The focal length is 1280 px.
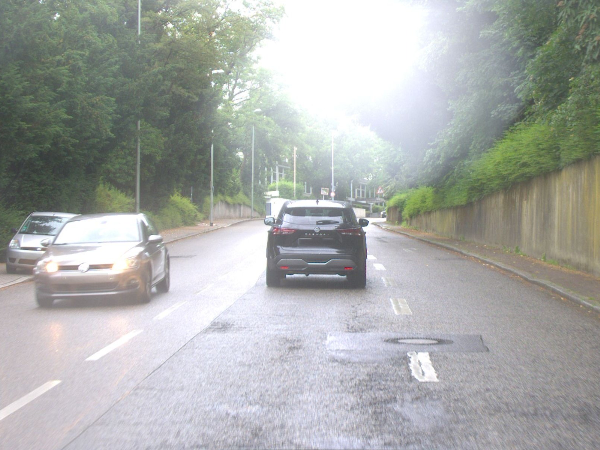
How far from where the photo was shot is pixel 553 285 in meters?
24.3

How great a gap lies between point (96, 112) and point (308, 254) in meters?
19.2

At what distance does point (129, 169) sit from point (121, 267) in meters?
40.5

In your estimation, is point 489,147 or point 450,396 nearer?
point 450,396

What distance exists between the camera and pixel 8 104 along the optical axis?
3096cm

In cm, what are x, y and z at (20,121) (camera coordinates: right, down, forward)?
(-676, -249, 3111)

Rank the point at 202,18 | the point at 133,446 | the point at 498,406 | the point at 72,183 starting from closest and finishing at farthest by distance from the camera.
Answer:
the point at 133,446 → the point at 498,406 → the point at 72,183 → the point at 202,18

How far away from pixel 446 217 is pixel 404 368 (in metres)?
53.3

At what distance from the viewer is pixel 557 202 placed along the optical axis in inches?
1269

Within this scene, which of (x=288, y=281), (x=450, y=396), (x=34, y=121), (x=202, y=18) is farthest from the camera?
(x=202, y=18)

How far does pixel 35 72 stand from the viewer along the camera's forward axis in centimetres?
3407

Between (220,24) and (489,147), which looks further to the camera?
(220,24)

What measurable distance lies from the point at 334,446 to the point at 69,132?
31810 millimetres

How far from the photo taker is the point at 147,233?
66.0 feet

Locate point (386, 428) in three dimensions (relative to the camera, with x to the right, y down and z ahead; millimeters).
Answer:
(591, 1385, 8795)

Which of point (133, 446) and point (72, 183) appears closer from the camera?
point (133, 446)

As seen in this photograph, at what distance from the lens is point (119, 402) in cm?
974

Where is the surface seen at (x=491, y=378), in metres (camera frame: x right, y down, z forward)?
(1.70, 1.36, 11.42)

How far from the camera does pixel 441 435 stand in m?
8.60

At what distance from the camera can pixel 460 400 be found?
32.6 feet

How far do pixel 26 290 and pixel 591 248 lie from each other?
469 inches

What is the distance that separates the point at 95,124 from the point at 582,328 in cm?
2641

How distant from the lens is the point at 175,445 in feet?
26.7
